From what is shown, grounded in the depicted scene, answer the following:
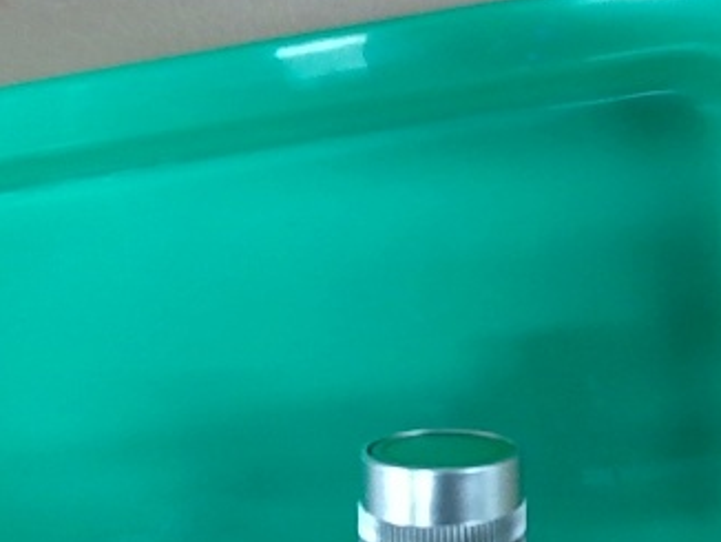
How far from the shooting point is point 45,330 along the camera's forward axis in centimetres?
23.1

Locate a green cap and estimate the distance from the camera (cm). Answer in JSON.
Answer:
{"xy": [441, 516], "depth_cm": 13.8}

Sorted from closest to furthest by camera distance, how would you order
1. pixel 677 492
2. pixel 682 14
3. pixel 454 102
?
pixel 682 14 < pixel 454 102 < pixel 677 492

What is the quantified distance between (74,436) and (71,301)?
39 mm

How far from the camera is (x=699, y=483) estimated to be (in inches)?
8.11

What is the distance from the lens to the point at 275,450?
0.23 m

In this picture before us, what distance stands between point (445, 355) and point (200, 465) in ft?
0.24

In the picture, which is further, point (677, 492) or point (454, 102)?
point (677, 492)

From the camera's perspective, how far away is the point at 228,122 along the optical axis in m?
0.19

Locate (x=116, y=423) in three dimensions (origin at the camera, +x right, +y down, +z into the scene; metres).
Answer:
(-0.063, 0.040, 0.236)

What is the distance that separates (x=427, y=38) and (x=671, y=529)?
0.451ft

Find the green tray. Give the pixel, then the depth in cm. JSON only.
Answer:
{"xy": [51, 317], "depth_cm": 22.9}

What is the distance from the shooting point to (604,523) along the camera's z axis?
0.706 feet

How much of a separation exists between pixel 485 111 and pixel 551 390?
0.230ft

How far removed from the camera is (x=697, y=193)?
0.599ft

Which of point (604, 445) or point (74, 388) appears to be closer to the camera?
point (604, 445)

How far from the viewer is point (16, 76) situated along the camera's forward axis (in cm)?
20.7

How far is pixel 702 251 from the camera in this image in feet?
0.61

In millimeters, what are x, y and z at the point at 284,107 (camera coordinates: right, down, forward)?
(-16, -35, 189)
